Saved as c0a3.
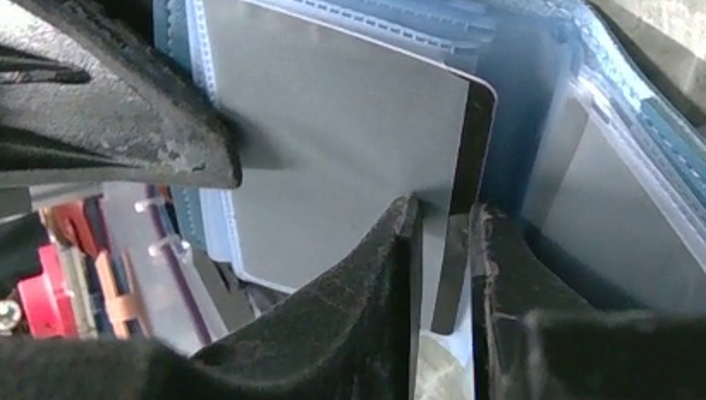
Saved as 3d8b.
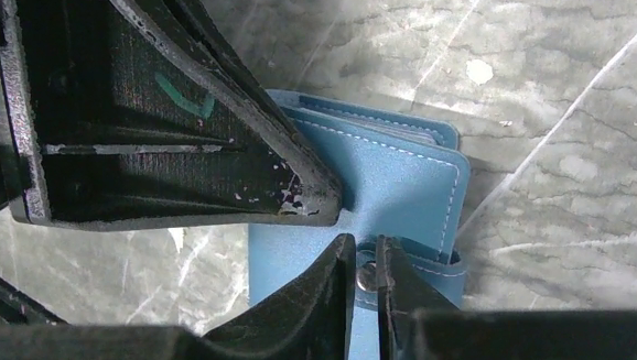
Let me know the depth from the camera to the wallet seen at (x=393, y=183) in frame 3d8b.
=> 14.4 cm
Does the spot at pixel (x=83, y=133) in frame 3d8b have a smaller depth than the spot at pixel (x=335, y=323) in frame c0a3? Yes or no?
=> no
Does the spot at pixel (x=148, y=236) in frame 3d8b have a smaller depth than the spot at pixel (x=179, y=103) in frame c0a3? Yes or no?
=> no
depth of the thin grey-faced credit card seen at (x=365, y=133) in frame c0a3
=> 14.2 cm
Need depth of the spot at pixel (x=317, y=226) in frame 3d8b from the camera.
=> 15.4 cm
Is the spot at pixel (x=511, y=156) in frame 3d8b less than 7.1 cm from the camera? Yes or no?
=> no
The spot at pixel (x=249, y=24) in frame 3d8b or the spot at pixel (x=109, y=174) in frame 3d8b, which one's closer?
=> the spot at pixel (x=109, y=174) in frame 3d8b
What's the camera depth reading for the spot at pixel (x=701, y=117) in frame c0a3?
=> 10.3 cm
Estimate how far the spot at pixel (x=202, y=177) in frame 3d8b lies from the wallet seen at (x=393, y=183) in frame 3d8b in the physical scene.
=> 5.7 cm
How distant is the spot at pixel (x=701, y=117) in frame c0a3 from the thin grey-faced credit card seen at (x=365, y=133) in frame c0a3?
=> 6.2 cm
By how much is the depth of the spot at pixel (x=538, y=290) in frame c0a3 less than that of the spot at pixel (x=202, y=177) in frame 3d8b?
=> 5.0 cm
